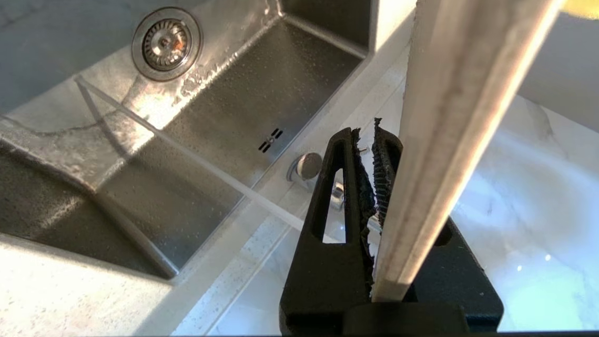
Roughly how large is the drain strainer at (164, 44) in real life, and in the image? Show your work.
Real size ≈ 11.2 cm
Endpoints: (133, 60), (198, 27)
Size in the image = √((198 - 133)² + (60 - 27)²) = 73 px
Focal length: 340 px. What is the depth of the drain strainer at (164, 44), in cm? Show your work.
Distance = focal length · real size / size in the image = 340 · 11.2 / 73 = 52.2 cm
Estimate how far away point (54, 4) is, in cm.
36.6
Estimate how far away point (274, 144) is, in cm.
56.2
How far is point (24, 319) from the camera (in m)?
0.271
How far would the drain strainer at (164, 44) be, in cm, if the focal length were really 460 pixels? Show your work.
Distance = focal length · real size / size in the image = 460 · 11.2 / 73 = 70.6 cm
